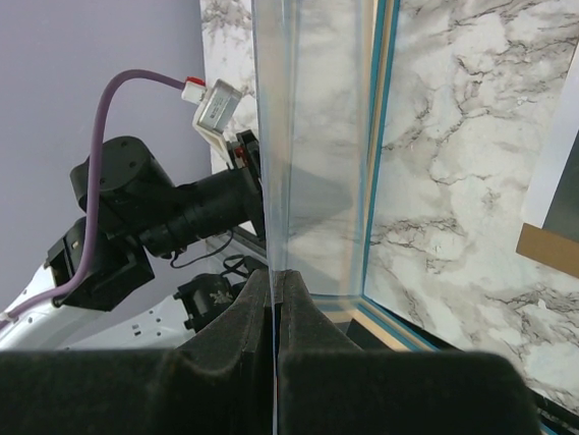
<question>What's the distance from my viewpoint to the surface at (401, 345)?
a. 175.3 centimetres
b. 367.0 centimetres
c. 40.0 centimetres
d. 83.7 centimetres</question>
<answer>c.</answer>
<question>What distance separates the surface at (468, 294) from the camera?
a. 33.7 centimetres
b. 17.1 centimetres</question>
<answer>a.</answer>
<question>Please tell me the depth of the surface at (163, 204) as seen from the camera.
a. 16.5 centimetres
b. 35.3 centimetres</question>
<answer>b.</answer>
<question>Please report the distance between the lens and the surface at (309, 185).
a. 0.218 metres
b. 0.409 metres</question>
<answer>b.</answer>
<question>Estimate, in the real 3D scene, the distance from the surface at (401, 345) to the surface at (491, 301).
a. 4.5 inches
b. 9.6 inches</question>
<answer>a.</answer>
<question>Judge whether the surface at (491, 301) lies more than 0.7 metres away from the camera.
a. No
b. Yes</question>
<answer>a.</answer>
